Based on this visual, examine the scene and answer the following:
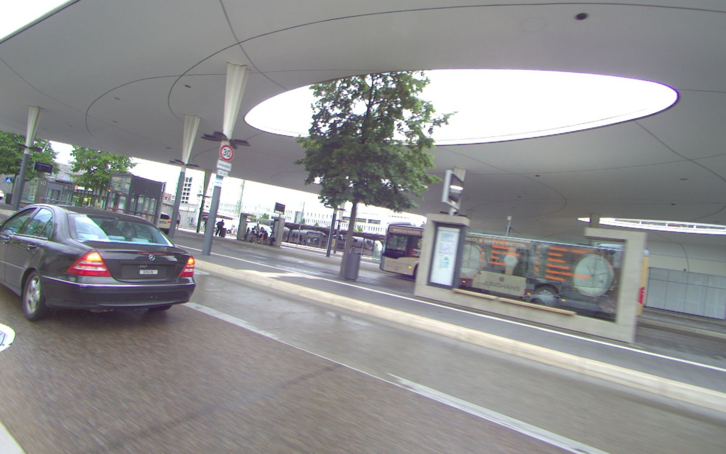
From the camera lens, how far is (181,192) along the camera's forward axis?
21.6 m

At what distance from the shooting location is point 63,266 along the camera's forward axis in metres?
4.17

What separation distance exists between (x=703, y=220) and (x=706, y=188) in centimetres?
879

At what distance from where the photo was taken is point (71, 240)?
4.42 meters

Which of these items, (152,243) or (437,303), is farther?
(437,303)

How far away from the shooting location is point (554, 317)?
9.38m

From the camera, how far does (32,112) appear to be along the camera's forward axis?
25.9m

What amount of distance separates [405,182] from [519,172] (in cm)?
1159

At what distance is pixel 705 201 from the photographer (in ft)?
70.1

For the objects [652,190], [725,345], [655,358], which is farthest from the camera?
[652,190]

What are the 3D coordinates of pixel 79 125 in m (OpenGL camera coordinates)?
(-22.07, 8.36, -28.90)

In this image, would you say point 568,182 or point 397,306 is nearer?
point 397,306

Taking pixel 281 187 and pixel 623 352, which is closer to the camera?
pixel 623 352

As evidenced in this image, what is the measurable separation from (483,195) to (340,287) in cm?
2204

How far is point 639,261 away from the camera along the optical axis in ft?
28.3

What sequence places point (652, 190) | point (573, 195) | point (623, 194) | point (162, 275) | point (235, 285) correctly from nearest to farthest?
1. point (162, 275)
2. point (235, 285)
3. point (652, 190)
4. point (623, 194)
5. point (573, 195)

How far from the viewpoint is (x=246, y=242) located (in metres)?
31.7

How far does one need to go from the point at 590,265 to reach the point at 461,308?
8335 mm

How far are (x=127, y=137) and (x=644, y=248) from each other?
34.7 metres

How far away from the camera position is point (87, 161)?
2018 inches

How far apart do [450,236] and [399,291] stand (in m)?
2.47

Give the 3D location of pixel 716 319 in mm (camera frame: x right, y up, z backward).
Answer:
(24509, -5521, -25974)

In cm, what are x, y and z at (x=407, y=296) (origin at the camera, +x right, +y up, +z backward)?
(131, -174, -1147)
